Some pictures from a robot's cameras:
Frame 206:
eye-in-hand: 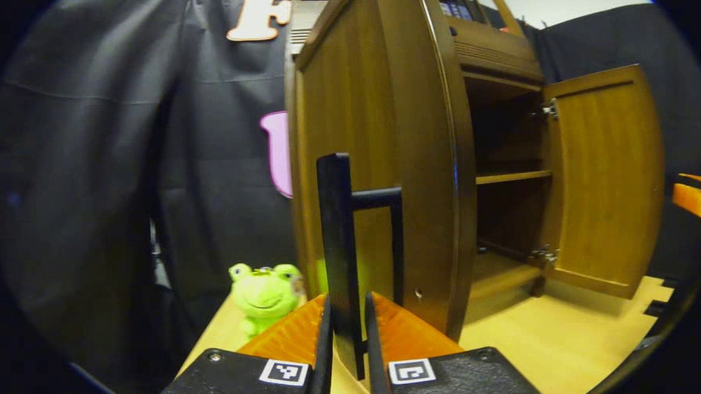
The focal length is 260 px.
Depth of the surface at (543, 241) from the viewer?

~0.49 metres

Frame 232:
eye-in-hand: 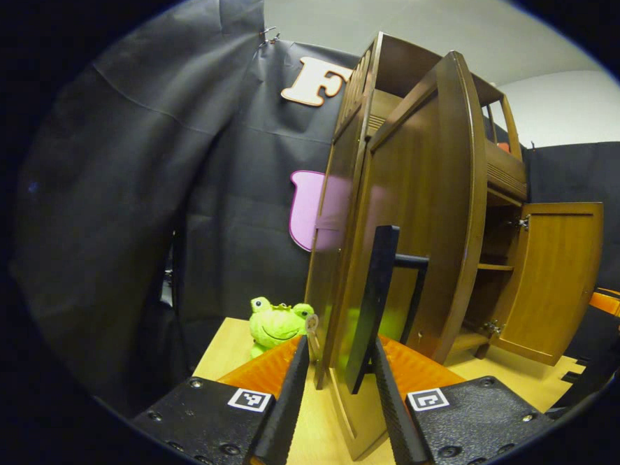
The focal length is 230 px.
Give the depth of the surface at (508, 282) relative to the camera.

~0.46 metres

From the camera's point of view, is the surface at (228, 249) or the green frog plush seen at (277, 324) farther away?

the surface at (228, 249)

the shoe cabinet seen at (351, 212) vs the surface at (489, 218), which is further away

the surface at (489, 218)

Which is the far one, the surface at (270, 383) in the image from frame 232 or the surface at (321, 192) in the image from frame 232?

the surface at (321, 192) in the image from frame 232

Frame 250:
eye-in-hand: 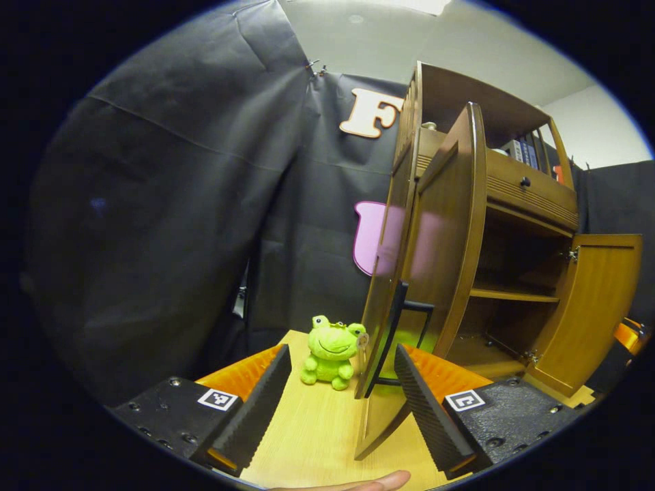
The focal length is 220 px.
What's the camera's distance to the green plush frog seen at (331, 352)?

~0.45 metres

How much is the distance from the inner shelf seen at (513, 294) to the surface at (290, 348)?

~0.68 metres

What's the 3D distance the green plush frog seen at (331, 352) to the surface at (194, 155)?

~0.56 metres

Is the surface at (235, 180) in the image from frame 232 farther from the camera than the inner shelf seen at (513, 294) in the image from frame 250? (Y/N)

Y

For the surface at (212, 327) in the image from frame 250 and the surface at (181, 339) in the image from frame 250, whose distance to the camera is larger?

the surface at (212, 327) in the image from frame 250

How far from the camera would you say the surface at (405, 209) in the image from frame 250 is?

~0.39 metres

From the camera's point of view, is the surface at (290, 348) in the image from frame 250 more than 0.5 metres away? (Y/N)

Y

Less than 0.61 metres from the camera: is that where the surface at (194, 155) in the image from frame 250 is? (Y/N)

Y

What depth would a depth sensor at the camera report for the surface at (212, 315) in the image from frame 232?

~0.64 metres

